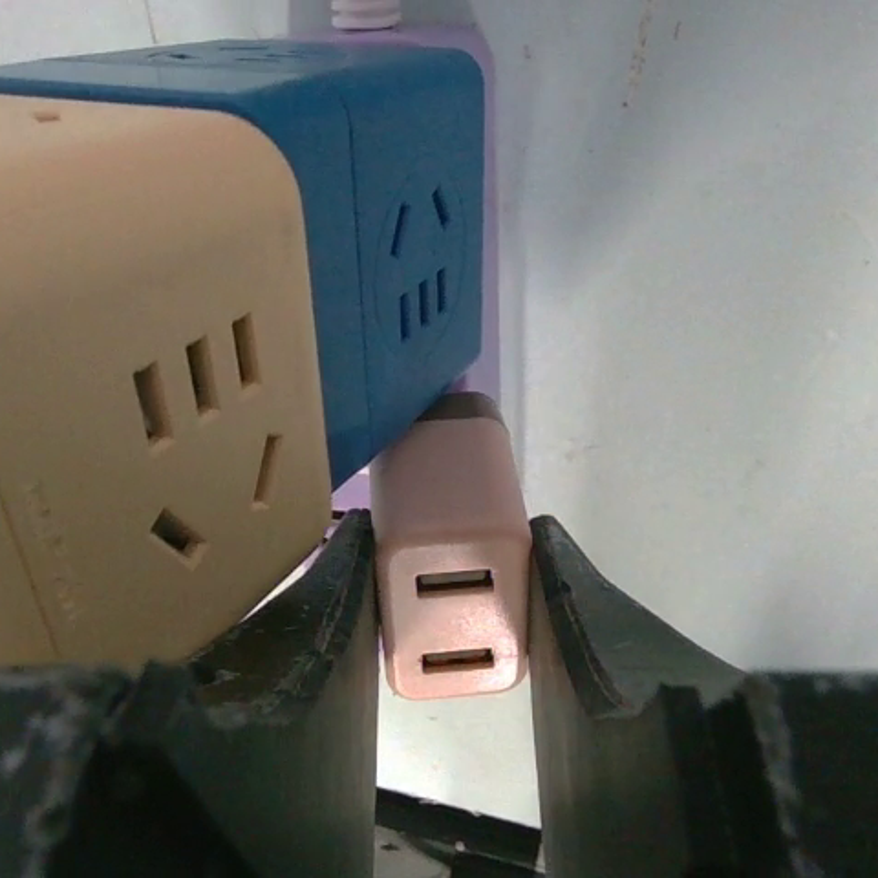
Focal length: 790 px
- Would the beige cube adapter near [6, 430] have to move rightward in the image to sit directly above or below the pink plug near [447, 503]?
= yes
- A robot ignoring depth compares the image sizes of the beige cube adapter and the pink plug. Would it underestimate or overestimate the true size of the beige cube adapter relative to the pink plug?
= overestimate
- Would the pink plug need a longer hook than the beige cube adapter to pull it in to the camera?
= yes
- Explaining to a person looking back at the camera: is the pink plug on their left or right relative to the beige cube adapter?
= left
